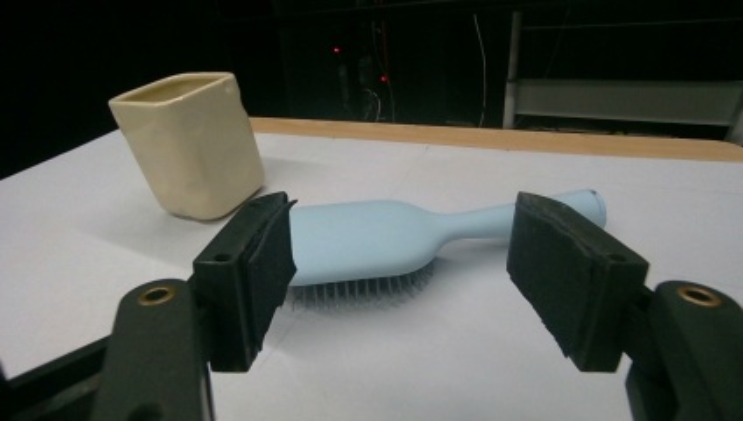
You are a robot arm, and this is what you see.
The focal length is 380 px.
Is the cream square cup at (181, 116)'s width under 6 cm? (yes/no)
No

At what distance from the camera does the light blue hairbrush at (367, 244) appear?
Around 21.3 cm

Guess how far the cream square cup at (181, 116) is from the lens.
Around 27.7 cm

